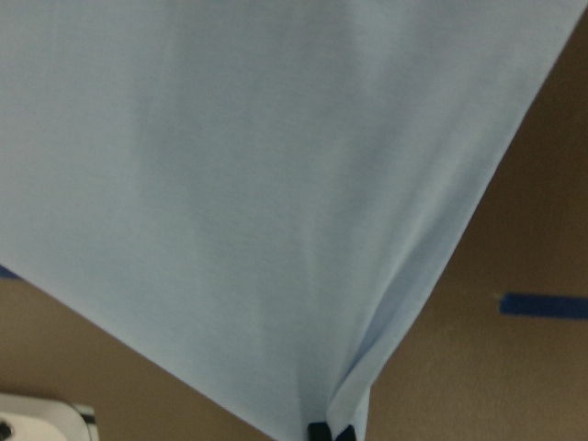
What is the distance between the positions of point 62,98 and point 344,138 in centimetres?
13.1

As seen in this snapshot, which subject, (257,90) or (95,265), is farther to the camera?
(95,265)

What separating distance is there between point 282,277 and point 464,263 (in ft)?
0.263

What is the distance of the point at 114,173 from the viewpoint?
202mm

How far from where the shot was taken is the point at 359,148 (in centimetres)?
18.0

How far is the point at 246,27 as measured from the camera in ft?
0.576

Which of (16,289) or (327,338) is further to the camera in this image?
(16,289)

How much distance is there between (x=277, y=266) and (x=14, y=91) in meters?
0.149

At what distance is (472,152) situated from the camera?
0.173 m

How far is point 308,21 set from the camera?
0.170 m

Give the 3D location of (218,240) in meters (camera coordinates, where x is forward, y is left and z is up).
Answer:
(0.201, 0.036, -0.010)

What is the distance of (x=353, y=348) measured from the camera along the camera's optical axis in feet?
0.619

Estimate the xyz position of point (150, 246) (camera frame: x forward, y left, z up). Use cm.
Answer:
(20.8, 7.1, -1.3)

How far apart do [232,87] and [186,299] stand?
0.103 m

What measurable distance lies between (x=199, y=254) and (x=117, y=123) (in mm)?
71

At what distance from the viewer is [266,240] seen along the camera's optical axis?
19.7cm

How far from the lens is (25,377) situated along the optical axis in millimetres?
242

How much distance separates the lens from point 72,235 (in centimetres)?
21.4

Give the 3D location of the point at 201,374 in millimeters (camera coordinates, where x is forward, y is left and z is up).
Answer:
(210, 46, -77)

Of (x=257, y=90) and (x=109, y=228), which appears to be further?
(x=109, y=228)

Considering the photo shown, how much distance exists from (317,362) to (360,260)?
5.1 centimetres
